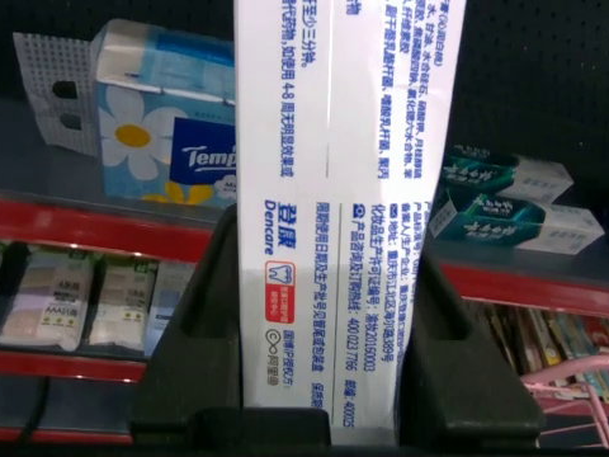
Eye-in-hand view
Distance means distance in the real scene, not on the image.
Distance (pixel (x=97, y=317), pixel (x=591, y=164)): 925 mm
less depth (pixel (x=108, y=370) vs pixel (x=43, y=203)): pixel (x=43, y=203)
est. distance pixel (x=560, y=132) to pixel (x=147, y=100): 710 mm
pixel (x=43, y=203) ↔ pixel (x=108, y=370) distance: 441 mm
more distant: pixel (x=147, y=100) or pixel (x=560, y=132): pixel (x=560, y=132)
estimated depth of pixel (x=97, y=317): 724 mm
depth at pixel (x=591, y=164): 789 mm
